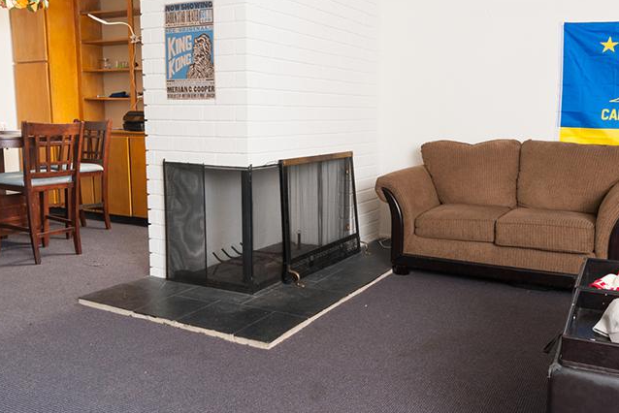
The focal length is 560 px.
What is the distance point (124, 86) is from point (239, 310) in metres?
3.92

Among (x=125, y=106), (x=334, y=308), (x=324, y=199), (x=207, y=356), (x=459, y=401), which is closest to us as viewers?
(x=459, y=401)

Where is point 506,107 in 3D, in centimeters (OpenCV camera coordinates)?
(144, -72, 387)

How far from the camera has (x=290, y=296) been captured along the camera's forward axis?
3.14 metres

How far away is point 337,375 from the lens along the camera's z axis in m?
2.23

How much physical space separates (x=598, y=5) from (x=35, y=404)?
377cm

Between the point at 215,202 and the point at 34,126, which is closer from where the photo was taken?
the point at 215,202

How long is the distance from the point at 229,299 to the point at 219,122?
99 centimetres

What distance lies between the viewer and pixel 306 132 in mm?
3609

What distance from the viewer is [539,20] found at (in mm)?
3658

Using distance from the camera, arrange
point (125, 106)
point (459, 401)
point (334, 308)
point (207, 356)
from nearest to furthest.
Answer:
point (459, 401), point (207, 356), point (334, 308), point (125, 106)

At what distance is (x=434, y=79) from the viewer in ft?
13.7

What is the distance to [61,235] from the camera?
5041mm

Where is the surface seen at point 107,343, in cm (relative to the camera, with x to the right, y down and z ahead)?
(-89, 61, 264)

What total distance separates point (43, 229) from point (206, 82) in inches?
94.4

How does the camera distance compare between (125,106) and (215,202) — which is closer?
(215,202)

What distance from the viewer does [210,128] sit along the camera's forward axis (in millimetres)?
3246

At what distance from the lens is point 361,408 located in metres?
1.98

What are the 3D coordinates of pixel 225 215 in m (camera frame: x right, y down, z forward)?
(-0.48, 0.05, 3.35)

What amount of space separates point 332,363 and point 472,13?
2.82 meters

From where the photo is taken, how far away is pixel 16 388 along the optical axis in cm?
226

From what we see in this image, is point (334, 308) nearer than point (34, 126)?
Yes

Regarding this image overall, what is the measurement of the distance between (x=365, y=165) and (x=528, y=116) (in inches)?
50.4
